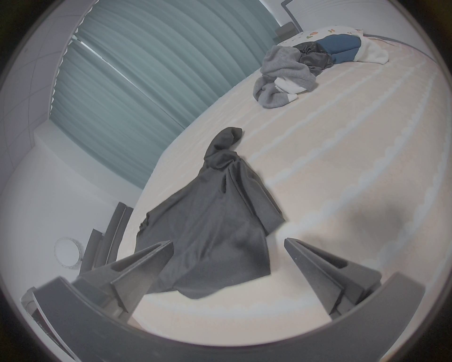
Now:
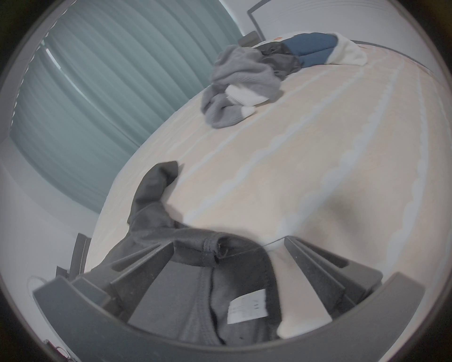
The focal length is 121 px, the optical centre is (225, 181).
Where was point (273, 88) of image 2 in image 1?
[310, 82]
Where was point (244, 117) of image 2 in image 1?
[289, 101]
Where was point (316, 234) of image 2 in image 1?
[329, 154]
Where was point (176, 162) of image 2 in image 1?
[240, 128]
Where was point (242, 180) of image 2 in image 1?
[288, 134]
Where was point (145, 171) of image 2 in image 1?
[204, 140]
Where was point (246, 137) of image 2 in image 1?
[290, 113]
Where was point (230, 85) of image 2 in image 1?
[278, 77]
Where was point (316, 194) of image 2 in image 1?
[330, 138]
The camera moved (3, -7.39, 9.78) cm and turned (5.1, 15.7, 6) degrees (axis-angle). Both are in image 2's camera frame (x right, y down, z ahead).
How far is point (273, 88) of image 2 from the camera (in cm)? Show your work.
In image 1: (310, 82)
Lens distortion: too large to triangulate
Estimated depth ≈ 17.0 cm
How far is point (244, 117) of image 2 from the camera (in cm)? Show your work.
In image 1: (289, 101)
Lens distortion: too large to triangulate
Estimated depth ≈ 20.0 cm
